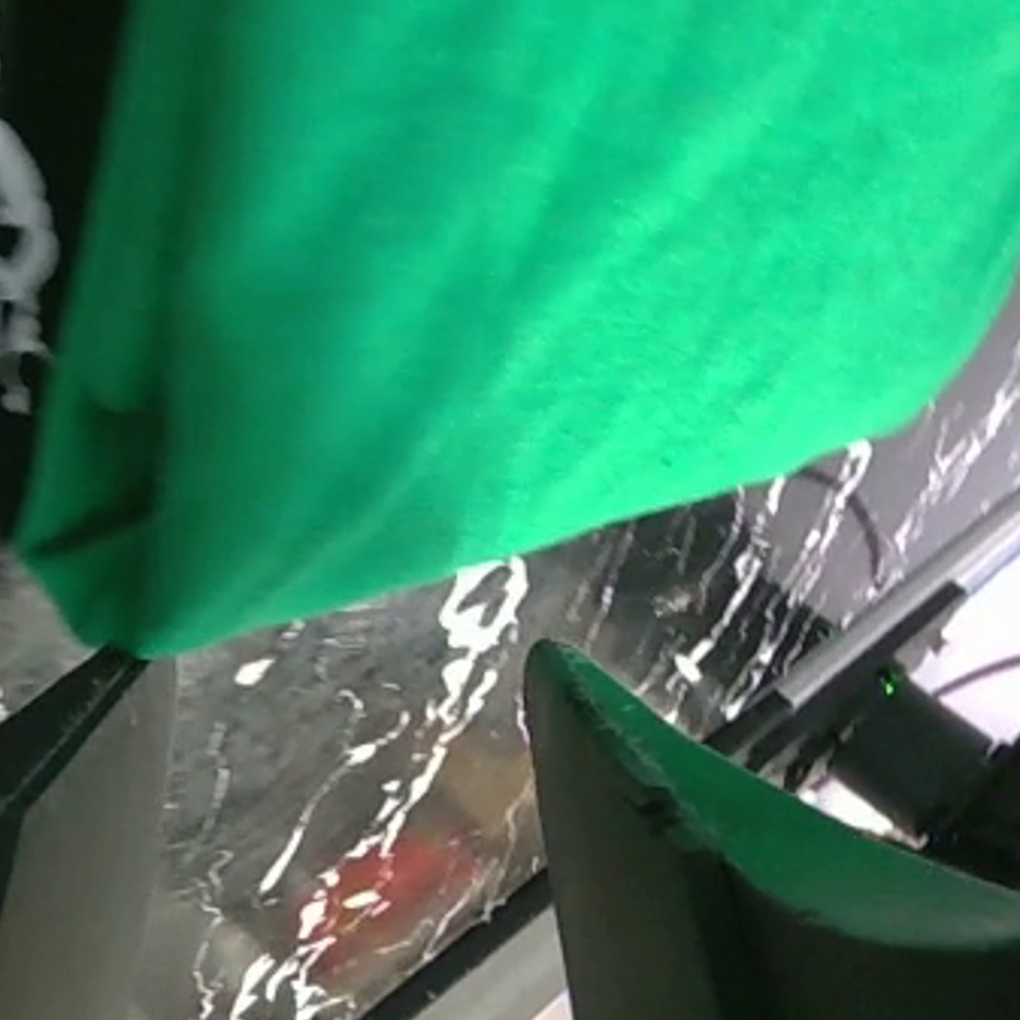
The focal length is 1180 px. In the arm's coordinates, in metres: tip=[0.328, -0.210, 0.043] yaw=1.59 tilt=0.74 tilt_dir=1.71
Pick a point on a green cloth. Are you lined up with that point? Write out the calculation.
Green cloth: at (591, 140)
Spot straight below the gripper: (196, 527)
Gap right in the image ≈ 0.032 m
Gap up in the image ≈ 0.060 m
Image right, in the arm's axes = (cos(yaw), sin(yaw)) = (cos(1.59), sin(1.59)) = (-0.019, 1.000)
Image up, in the arm's axes = (-sin(yaw), cos(yaw)) = (-1.000, -0.019)
Move = gap right · image right + gap up · image up = 0.032 · (-0.019, 1.000) + 0.060 · (-1.000, -0.019) = (-0.061, 0.031) m
Target = tip + move = (0.328, -0.210) + (-0.061, 0.031) = (0.267, -0.179) m
Distance to move = √((-0.061)² + 0.031²) = 0.068 m
Lined up (within 0.02 m)? 0.068 ≥ 0.02, so no
